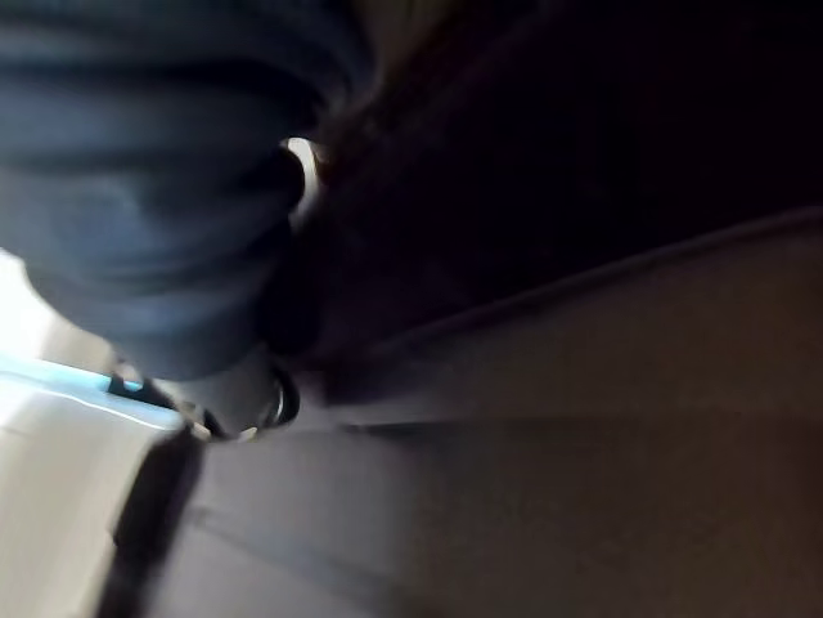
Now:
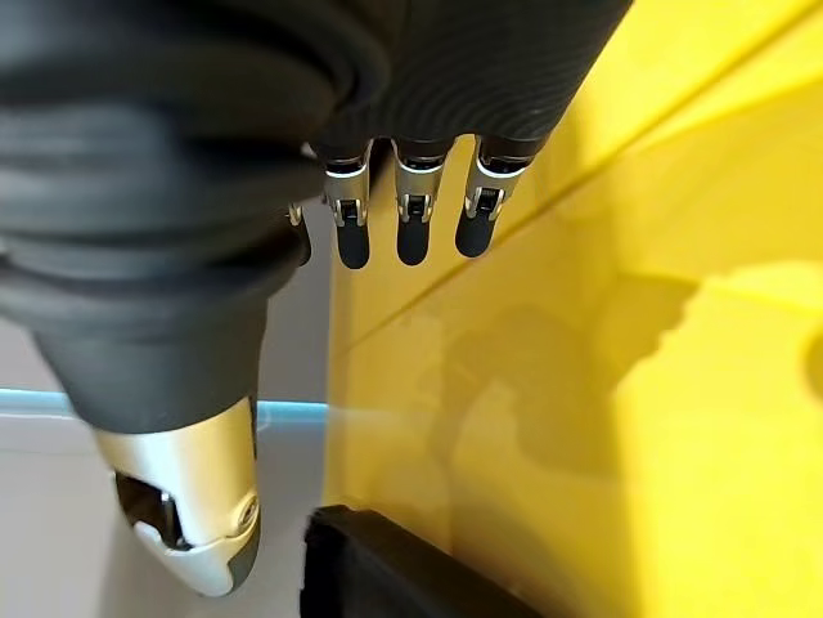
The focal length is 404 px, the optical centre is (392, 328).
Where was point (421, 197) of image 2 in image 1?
moved
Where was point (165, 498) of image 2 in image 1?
moved
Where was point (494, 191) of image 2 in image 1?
moved
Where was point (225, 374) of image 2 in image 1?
on the gripper
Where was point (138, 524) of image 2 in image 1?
on the gripper
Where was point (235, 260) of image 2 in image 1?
on the gripper
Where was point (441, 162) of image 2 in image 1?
moved
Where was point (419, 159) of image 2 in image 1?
moved
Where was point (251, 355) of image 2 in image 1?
on the gripper
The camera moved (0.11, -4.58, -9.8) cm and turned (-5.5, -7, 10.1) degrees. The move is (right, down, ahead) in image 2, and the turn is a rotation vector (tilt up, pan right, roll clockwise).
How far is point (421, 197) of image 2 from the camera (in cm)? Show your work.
In image 1: it moved, so can't triangulate
Depth by eye ≈ 14.4 cm
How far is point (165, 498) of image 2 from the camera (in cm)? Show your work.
In image 1: it moved, so can't triangulate
Depth by eye ≈ 7.8 cm
